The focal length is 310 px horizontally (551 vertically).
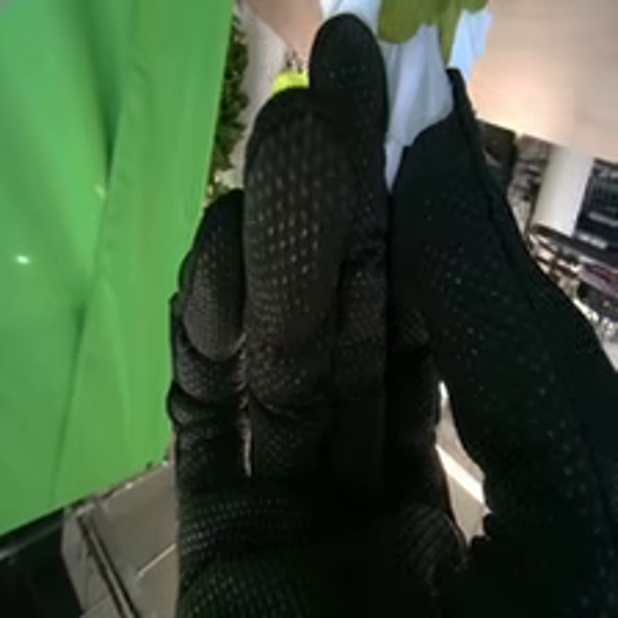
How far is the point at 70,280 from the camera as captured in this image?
37.89 inches

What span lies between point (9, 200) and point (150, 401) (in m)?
0.595

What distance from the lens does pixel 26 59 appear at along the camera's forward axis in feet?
2.600

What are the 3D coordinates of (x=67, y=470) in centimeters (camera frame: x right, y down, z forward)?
(-81.5, 30.8, 103.0)

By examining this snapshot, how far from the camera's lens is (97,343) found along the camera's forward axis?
41.36 inches

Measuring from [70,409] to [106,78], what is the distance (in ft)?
1.995

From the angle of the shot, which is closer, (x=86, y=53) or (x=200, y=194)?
(x=86, y=53)

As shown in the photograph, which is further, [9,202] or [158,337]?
[158,337]

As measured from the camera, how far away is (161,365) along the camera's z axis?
126.2cm

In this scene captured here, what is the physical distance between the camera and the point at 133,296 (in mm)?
1120

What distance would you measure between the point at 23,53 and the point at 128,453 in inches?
31.74

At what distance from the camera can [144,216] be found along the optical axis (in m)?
1.092

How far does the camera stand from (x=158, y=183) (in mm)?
1106

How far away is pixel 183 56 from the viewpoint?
108.8 centimetres

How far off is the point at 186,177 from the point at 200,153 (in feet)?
0.249

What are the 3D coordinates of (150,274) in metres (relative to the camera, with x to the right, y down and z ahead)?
(-0.598, -0.067, 1.149)
